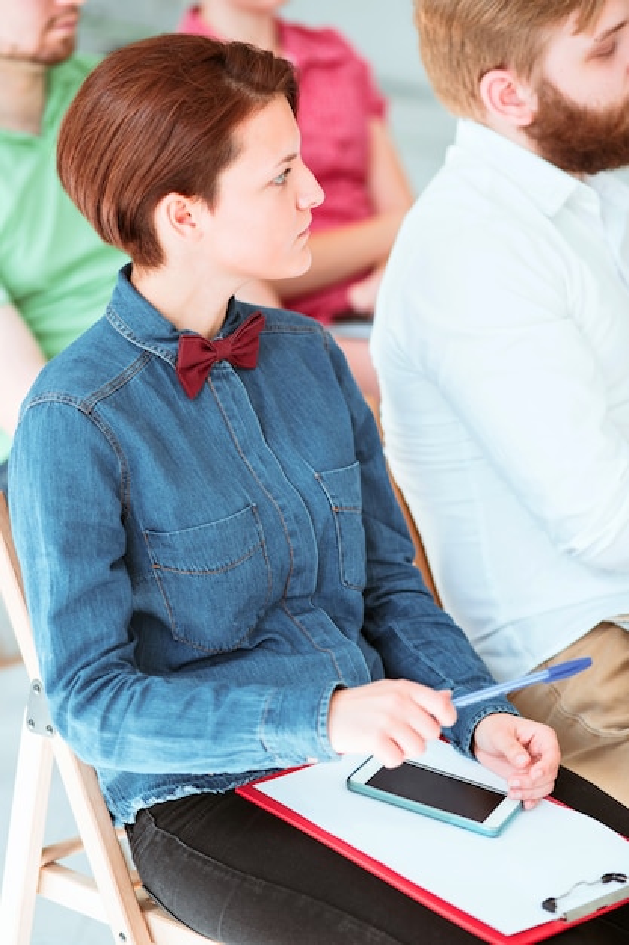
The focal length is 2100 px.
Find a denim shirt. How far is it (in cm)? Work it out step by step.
Location: (213, 556)
Edge pixels: (122, 270), (290, 764)
Apparent span = √((290 - 122)² + (764 - 270)²) = 522 px
True span ≈ 45.9 cm
Depth = focal length · true span / apparent span = 2100 · 45.9 / 522 = 184.7 cm
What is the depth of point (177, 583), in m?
1.832
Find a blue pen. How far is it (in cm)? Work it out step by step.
Location: (525, 681)
Edge pixels: (453, 704), (590, 661)
Apparent span = √((590 - 453)² + (704 - 661)²) = 144 px
True span ≈ 11.8 cm
Depth = focal length · true span / apparent span = 2100 · 11.8 / 144 = 172.1 cm
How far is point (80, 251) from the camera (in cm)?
264.6
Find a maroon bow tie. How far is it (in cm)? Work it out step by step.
Location: (217, 350)
Edge pixels: (177, 375), (264, 322)
Apparent span = √((264 - 177)² + (375 - 322)²) = 102 px
True span ≈ 9.2 cm
Depth = focal length · true span / apparent span = 2100 · 9.2 / 102 = 189.4 cm
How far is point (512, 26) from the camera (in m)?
2.103
